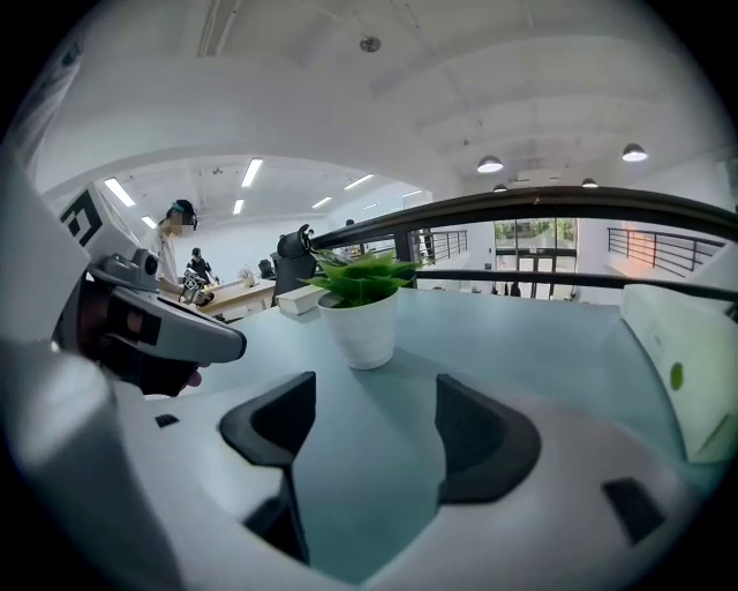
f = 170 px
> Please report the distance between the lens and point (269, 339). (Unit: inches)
13.5
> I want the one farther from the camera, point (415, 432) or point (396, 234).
point (396, 234)
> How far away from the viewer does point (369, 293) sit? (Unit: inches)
8.3
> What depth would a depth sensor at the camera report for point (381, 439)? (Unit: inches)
5.1
